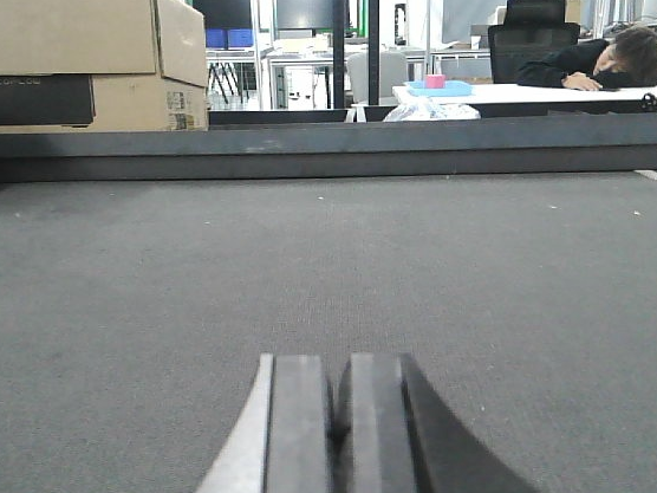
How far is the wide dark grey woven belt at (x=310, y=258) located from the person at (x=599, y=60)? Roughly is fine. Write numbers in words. Two hundred thirteen centimetres.
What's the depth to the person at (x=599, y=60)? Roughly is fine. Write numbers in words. Two hundred twenty-nine centimetres.
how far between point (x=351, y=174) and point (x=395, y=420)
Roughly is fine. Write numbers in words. Eighty-two centimetres.
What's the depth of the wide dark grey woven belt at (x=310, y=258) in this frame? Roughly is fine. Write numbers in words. Sixty centimetres.
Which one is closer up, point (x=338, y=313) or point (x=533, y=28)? Point (x=338, y=313).
